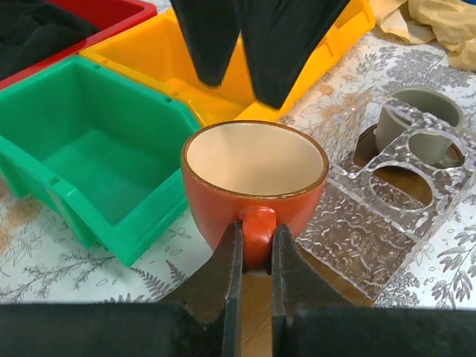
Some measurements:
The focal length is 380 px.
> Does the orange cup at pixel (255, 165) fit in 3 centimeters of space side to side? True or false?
False
